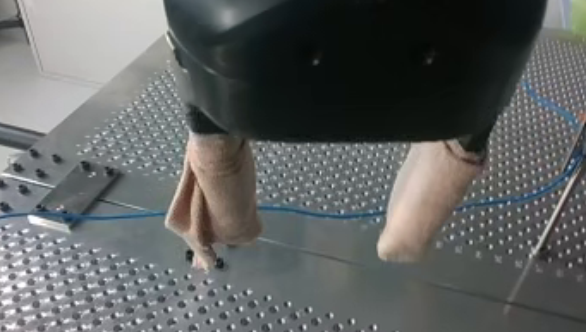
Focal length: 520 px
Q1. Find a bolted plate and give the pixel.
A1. (71,196)

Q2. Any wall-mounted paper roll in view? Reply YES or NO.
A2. NO

